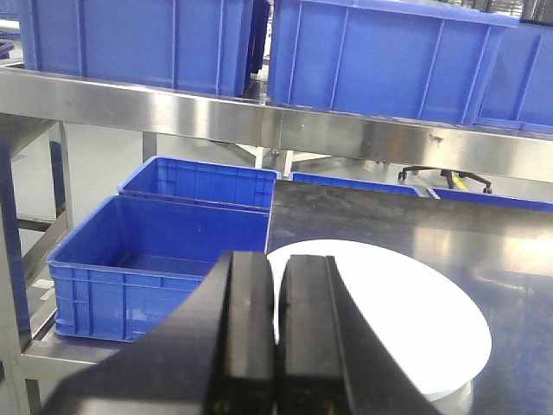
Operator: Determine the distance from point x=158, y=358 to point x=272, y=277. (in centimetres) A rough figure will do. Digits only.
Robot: 4
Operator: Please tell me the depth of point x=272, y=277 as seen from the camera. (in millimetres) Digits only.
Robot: 105
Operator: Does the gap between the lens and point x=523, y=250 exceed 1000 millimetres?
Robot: no
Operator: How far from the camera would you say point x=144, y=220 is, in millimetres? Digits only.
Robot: 1152
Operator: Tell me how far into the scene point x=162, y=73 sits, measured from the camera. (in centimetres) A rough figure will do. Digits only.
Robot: 62
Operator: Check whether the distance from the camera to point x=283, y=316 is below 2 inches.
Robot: no
